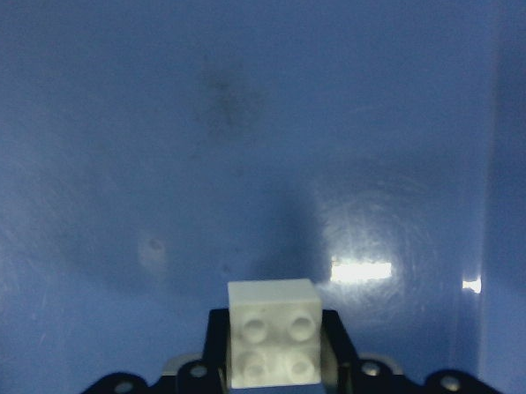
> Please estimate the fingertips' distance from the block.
2.4 cm.
